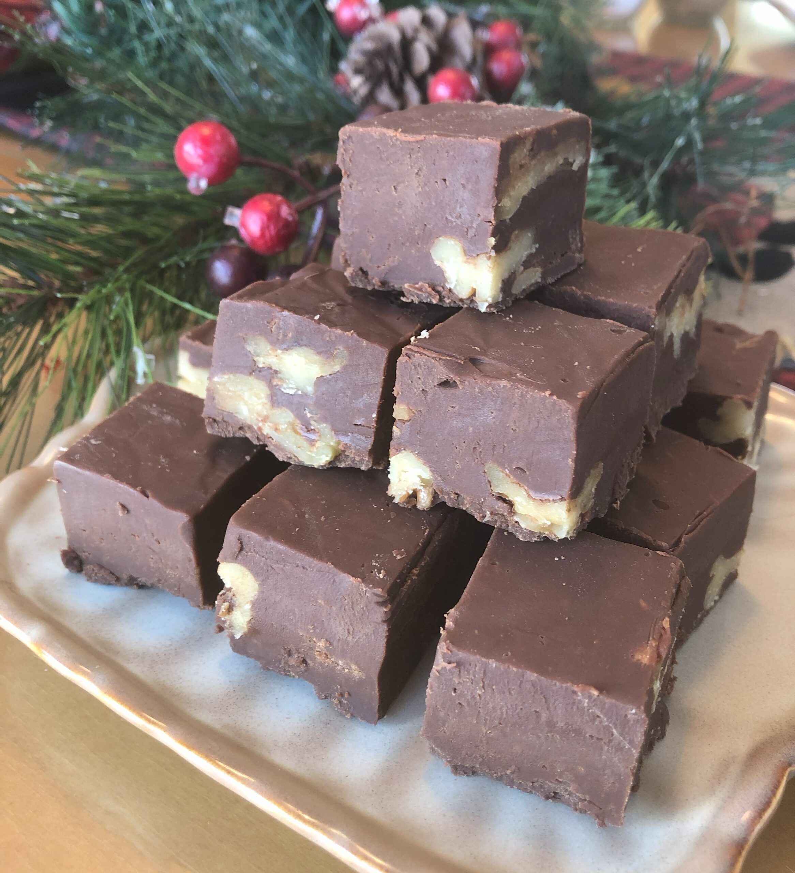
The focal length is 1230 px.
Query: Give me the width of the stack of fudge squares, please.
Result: 11.6 centimetres.
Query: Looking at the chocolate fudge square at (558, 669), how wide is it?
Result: 3.6 centimetres.
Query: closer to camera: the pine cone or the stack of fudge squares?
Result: The stack of fudge squares.
